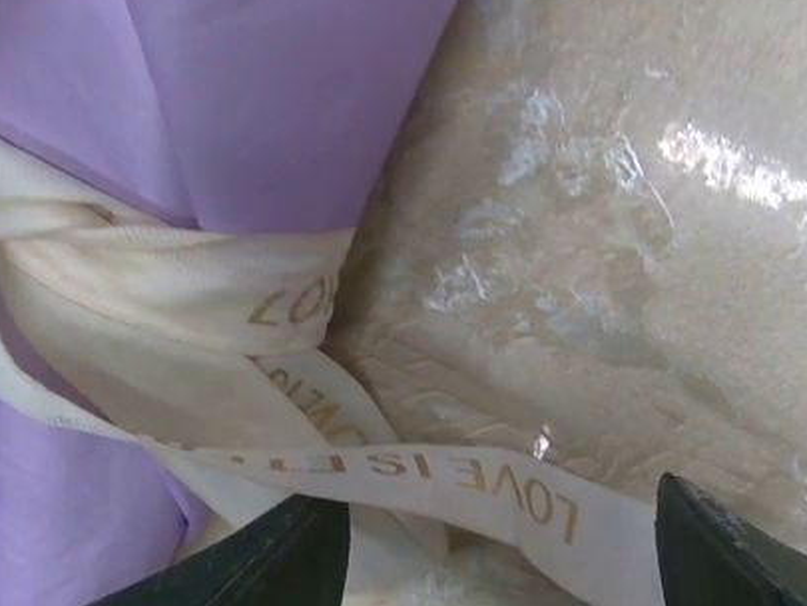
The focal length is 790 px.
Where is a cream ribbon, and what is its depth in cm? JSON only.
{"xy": [188, 331], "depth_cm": 13.0}
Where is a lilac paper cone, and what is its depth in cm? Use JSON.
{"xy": [224, 78], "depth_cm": 10.8}
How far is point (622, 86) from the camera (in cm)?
15.5
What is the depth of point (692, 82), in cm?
15.3
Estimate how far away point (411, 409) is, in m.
0.176
